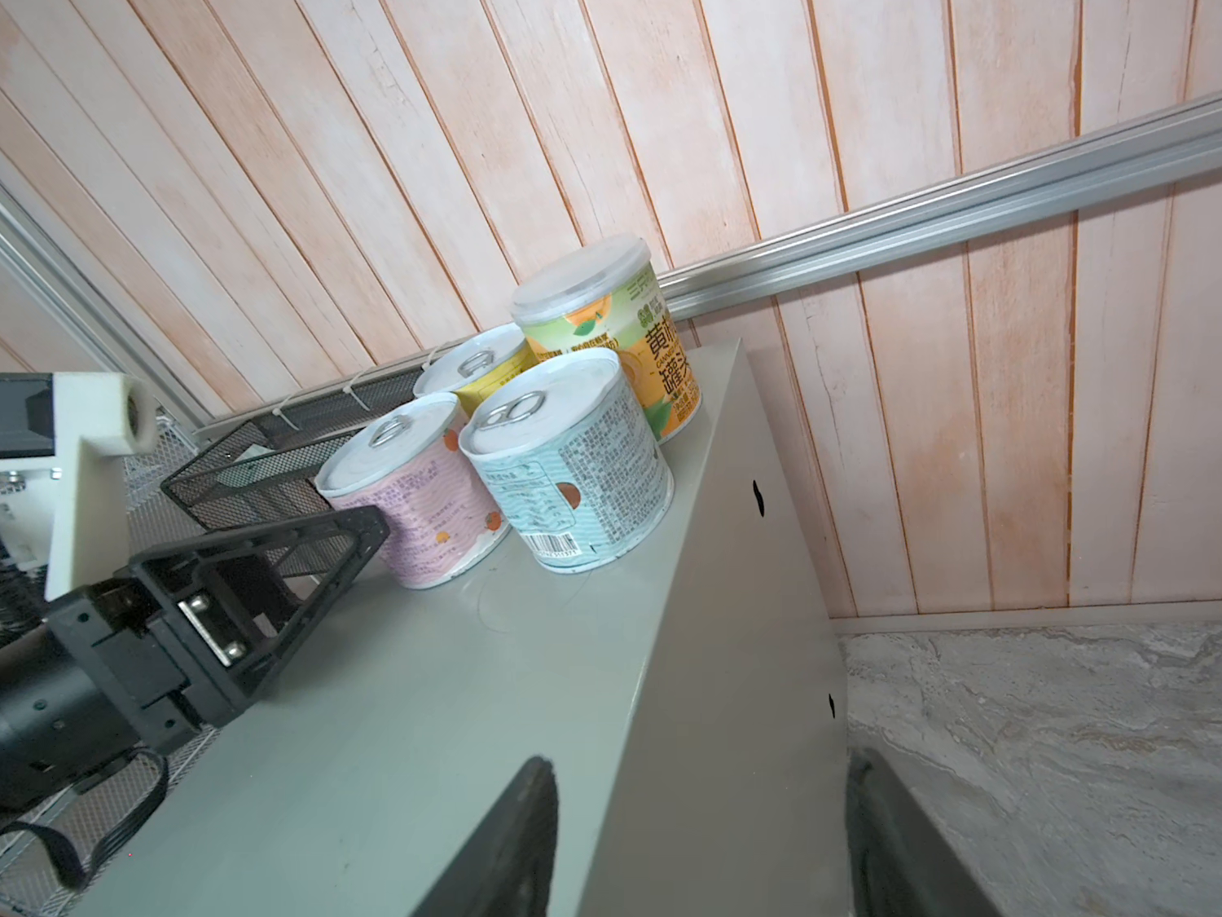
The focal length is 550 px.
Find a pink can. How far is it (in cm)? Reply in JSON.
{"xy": [399, 467], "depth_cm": 24.2}
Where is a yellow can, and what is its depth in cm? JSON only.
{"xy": [590, 301], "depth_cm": 24.9}
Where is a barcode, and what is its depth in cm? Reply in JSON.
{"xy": [551, 545], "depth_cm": 23.3}
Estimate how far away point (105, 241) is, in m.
0.566
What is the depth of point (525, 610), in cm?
23.1
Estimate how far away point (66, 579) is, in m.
0.189
